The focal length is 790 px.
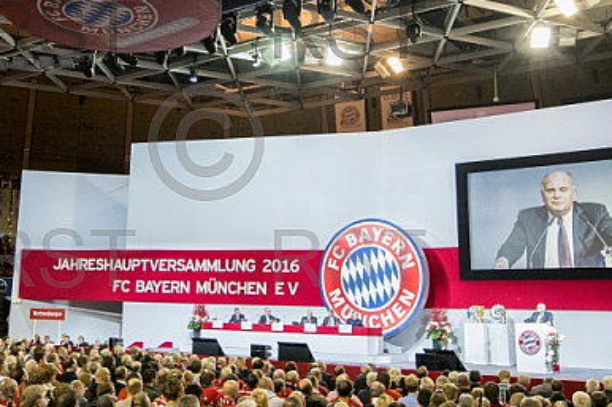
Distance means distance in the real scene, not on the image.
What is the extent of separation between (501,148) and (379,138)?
3.18m

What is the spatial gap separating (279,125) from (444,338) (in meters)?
14.3

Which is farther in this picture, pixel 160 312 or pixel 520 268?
pixel 160 312

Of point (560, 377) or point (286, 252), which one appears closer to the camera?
point (560, 377)

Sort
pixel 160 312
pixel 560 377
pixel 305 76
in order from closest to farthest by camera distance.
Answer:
pixel 560 377 → pixel 160 312 → pixel 305 76

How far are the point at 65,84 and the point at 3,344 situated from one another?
17450 millimetres

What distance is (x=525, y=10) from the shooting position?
70.3 feet

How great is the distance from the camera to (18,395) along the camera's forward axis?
813cm

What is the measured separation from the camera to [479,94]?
2727cm

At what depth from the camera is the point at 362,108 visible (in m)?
28.8

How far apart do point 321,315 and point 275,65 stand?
890cm

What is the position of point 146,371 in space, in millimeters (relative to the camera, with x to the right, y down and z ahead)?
(-2299, 2409, 11301)

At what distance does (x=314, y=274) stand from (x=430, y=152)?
4.27 metres

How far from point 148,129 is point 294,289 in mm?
14997

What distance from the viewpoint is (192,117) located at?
31958mm

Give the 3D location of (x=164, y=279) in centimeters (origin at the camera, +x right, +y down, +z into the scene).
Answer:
(-408, 218, 2242)

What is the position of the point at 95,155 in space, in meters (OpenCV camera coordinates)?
(-8.95, -2.01, 32.68)

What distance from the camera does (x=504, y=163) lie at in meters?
18.9

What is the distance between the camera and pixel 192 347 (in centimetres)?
1978

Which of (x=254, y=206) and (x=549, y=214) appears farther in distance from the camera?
(x=254, y=206)

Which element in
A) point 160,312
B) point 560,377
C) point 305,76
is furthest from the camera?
point 305,76

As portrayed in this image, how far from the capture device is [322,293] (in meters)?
20.4

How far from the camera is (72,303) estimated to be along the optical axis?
24557 millimetres
